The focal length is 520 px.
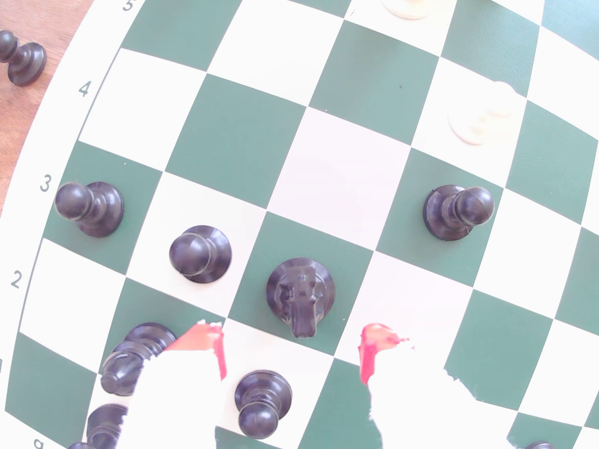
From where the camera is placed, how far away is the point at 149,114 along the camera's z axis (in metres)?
0.160

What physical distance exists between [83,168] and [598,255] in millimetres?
187

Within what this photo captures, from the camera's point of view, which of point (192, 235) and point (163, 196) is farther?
point (163, 196)

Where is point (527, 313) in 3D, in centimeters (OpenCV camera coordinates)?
(7.9, 3.1, 16.0)

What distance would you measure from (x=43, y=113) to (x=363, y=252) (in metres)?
0.122

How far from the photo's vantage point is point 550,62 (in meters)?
0.166

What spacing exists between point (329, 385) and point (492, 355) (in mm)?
56

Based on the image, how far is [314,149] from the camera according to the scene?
6.33 inches

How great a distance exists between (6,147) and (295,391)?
0.135 meters

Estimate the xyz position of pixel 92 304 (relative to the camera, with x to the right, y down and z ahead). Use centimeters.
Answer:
(-6.9, 2.6, 15.6)

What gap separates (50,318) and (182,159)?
0.072m

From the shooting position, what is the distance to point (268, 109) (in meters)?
0.161

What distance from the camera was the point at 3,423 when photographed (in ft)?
0.496

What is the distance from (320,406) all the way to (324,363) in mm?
15

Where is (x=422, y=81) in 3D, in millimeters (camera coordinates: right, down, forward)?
(41, -49, 164)

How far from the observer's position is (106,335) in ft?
0.509

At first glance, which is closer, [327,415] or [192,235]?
[192,235]

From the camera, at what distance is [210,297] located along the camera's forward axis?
0.157m

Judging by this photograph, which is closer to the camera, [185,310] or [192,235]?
[192,235]

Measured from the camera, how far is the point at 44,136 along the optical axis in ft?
0.518

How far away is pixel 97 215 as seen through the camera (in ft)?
0.485
